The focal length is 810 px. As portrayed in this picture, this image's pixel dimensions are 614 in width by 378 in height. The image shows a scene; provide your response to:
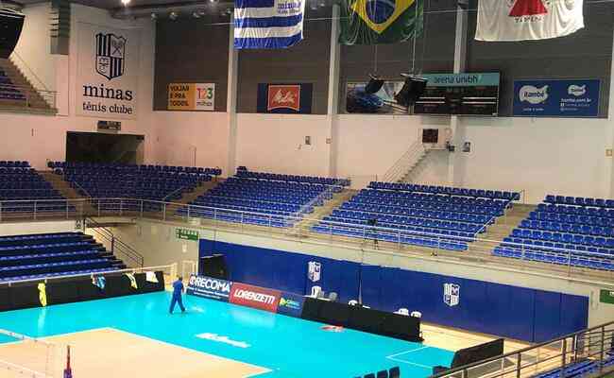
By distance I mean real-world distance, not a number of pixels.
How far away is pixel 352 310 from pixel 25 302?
10.5 meters

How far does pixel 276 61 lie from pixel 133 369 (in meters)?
21.1

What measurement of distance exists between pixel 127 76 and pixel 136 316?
17986 millimetres

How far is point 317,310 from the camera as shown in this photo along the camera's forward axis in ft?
85.1

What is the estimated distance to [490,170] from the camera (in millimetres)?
30812

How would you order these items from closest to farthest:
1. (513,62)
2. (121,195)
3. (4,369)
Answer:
1. (4,369)
2. (513,62)
3. (121,195)

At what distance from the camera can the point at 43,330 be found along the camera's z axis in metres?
23.0

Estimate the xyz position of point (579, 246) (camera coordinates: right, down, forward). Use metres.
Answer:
(8.13, 1.71, 24.16)

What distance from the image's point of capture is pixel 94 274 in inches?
1104

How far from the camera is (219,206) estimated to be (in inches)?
1362

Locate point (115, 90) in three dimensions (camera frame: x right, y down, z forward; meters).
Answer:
(-9.44, -4.87, 39.97)

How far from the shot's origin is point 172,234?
112 feet

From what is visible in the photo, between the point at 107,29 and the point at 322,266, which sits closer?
the point at 322,266

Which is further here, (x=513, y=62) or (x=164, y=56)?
(x=164, y=56)

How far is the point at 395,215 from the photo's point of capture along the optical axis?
29.5 m

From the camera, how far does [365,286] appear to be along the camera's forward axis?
28031mm

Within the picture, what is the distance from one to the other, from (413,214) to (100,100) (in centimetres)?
1772

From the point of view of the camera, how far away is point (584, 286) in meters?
23.1

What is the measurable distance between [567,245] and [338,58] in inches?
574

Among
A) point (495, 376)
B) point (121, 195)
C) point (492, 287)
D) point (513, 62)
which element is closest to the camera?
point (495, 376)

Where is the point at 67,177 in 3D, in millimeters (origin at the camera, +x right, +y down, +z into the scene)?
(-10786, -532, 36469)

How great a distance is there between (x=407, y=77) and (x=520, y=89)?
21.4 feet

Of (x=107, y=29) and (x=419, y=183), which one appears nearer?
(x=419, y=183)
